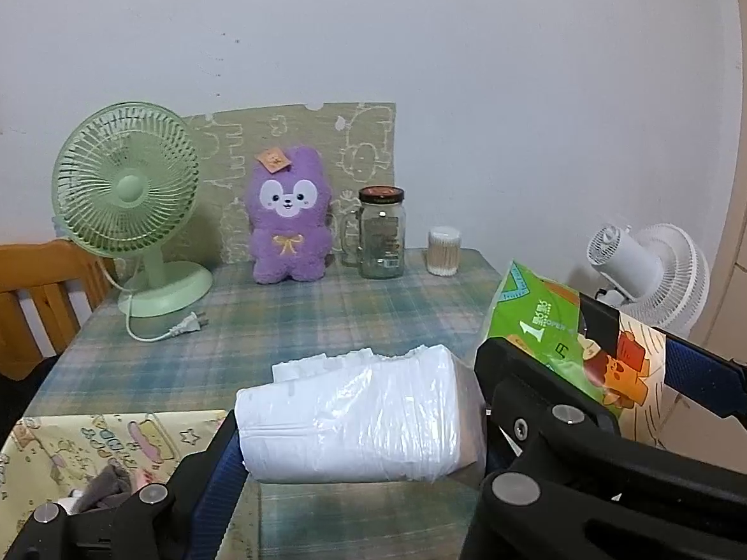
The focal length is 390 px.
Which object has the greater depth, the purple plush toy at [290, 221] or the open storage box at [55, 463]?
purple plush toy
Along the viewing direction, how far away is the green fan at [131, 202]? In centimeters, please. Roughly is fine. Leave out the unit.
43
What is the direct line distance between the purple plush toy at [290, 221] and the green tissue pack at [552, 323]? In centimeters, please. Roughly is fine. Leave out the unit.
52
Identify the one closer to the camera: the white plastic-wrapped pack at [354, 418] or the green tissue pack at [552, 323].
white plastic-wrapped pack
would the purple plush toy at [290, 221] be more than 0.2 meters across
nope
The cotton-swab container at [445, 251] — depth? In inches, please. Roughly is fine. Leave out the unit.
25
